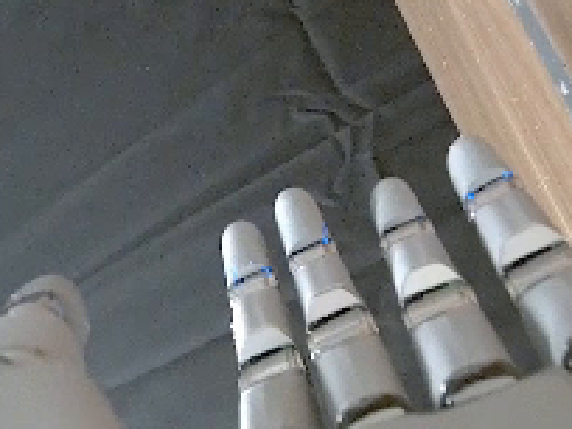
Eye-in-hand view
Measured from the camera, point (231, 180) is 56.8 cm away.
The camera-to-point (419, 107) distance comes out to 53.4 cm.
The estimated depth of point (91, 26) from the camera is 66.2 cm.
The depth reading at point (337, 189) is 53.8 cm.
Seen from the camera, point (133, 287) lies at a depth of 57.4 cm.
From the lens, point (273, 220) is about 54.6 cm away.
